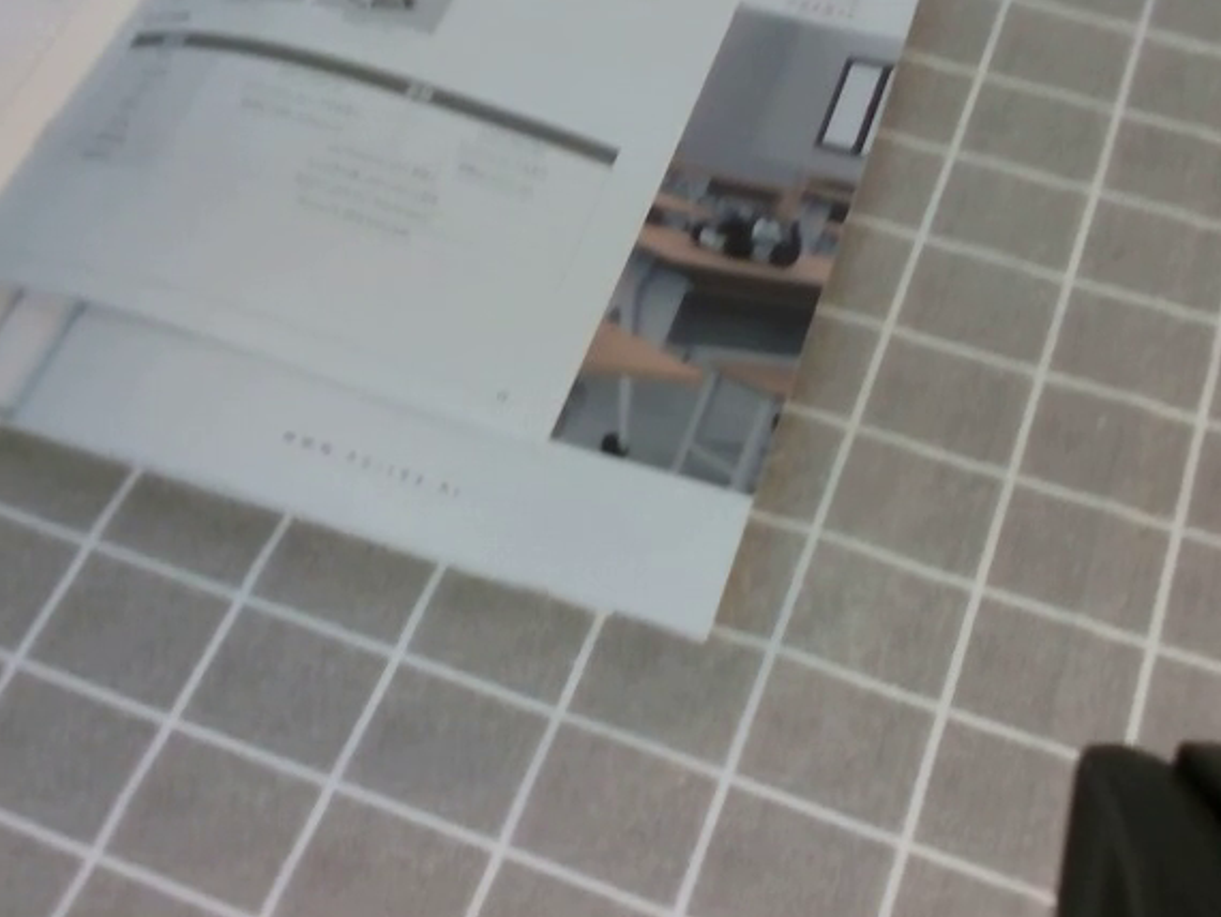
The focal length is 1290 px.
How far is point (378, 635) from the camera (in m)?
0.362
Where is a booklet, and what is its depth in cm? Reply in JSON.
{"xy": [429, 251], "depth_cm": 40.3}
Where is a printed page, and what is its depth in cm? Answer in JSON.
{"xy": [373, 170], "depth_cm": 41.5}
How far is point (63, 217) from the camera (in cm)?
41.1
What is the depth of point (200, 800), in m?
0.342
